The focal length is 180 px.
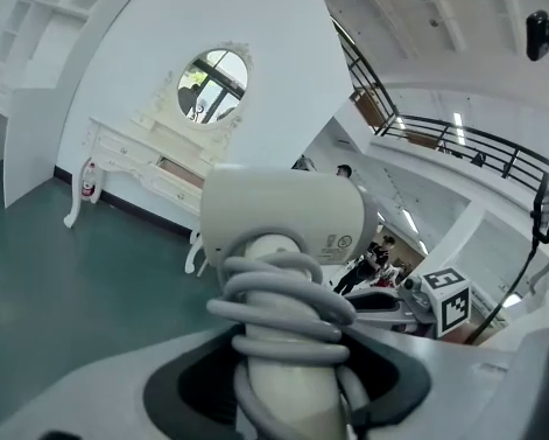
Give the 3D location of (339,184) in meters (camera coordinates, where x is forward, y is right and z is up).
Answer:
(0.127, 0.048, 0.027)

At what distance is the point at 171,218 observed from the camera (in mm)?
1581

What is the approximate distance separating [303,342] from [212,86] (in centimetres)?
159.4

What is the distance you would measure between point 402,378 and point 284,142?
1644mm

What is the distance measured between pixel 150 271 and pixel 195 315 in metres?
0.464

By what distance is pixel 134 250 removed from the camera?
1.146m

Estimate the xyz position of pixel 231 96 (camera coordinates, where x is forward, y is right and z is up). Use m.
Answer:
(1.229, -0.333, 0.962)

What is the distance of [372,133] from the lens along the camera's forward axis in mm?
3434

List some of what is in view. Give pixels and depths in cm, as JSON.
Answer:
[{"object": "barrel", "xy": [283, 216], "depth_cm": 12.0}]

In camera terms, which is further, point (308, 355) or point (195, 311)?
point (195, 311)

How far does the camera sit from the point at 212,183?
0.405 feet

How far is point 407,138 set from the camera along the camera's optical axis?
3003mm

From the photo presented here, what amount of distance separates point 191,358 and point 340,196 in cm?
13.2

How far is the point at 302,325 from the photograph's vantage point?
3.03 inches

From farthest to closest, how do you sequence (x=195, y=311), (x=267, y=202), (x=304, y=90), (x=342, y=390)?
(x=304, y=90) → (x=195, y=311) → (x=267, y=202) → (x=342, y=390)

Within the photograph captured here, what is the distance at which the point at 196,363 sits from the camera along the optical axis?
0.195 ft

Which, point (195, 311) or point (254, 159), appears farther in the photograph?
point (254, 159)

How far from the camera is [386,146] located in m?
3.101
